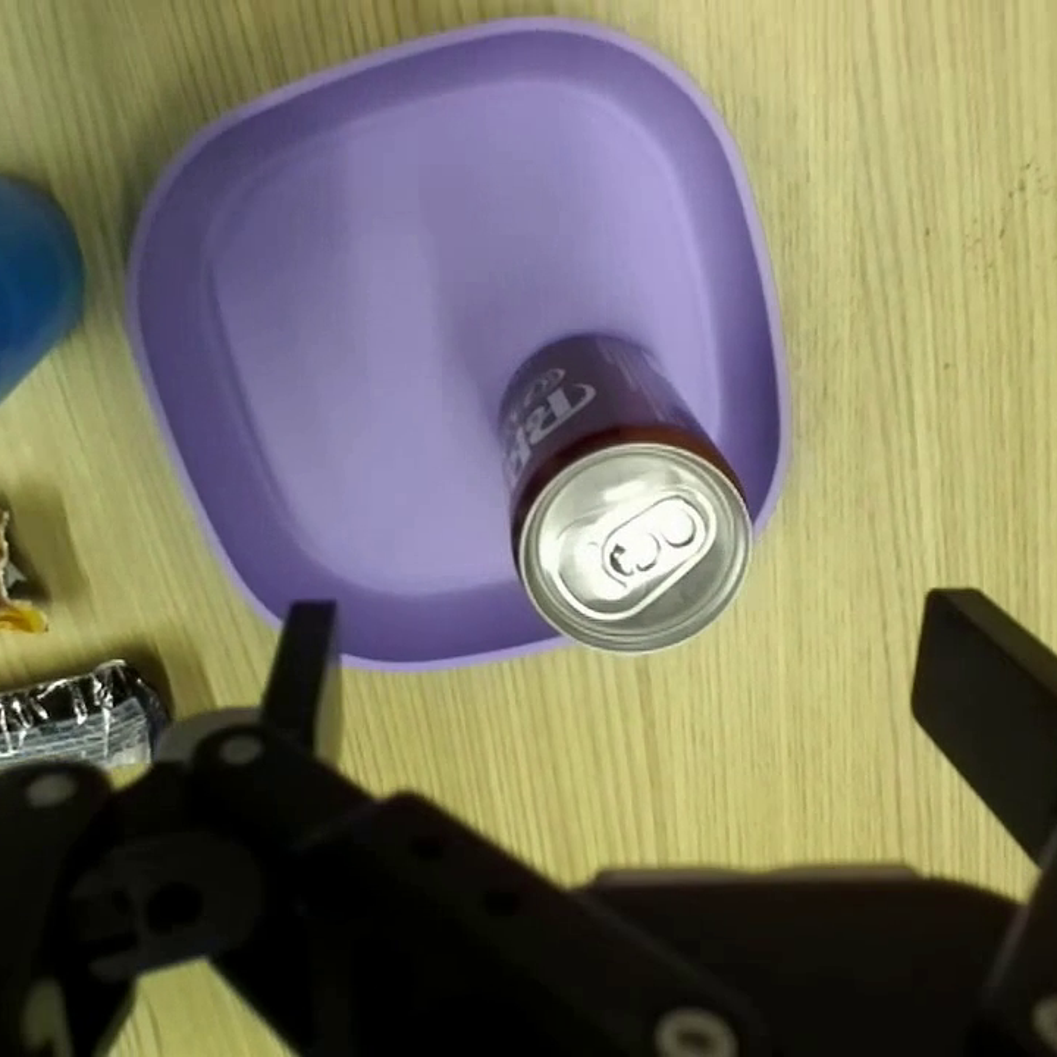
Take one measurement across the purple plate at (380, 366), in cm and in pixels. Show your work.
True size ≈ 18.5 cm
Opposite edges: (173, 453), (762, 244)
Size in the image = √((762 − 173)² + (453 − 244)²) = 625 px
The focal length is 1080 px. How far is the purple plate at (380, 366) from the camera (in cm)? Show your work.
Distance = focal length × true size / size in the image = 1080 × 18.5 / 625 = 32.0 cm
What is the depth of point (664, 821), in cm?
41.0
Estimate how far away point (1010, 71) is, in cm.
30.4
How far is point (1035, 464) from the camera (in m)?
0.35
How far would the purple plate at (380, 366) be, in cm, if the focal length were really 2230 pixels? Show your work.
Distance = focal length × true size / size in the image = 2230 × 18.5 / 625 = 66.0 cm
